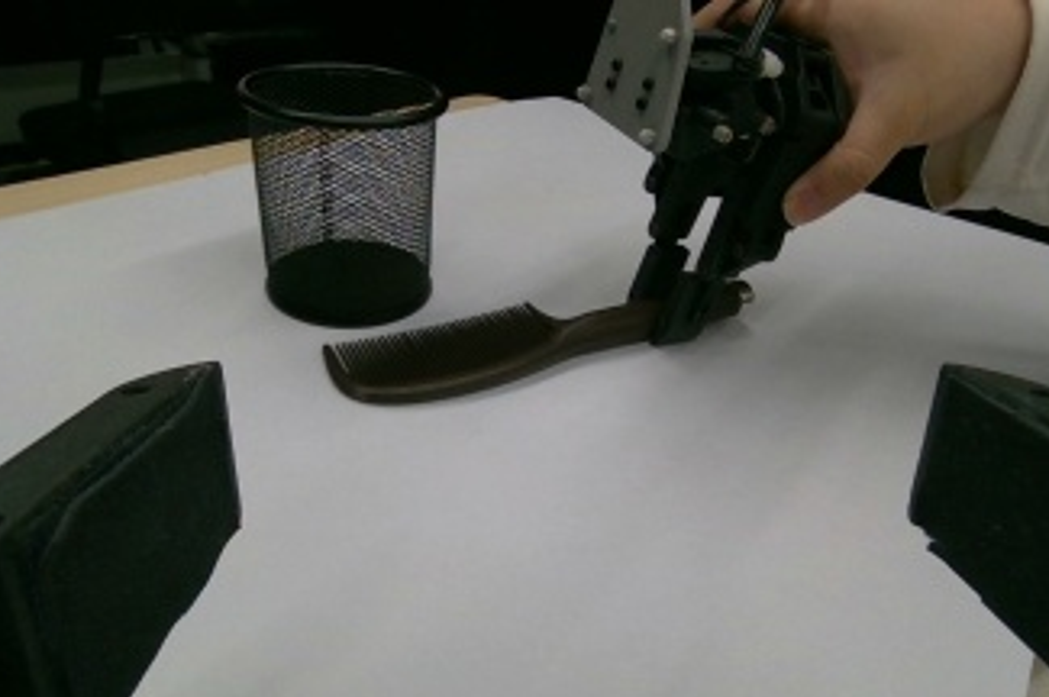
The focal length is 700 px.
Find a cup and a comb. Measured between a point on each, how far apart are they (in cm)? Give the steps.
Cup: at (343, 185), depth ≈ 29.3 cm
Comb: at (459, 350), depth ≈ 31.8 cm
Offset in the image plane ≈ 8.2 cm
Depth offset = 31.8 - 29.3 = 2.5 cm
Total distance = sqrt(offset in the image plane^2 + depth offset^2) = sqrt(8.2^2 + 2.5^2) = 8.6 cm
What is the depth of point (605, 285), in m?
0.399
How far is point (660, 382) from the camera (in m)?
0.329
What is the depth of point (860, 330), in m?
0.392
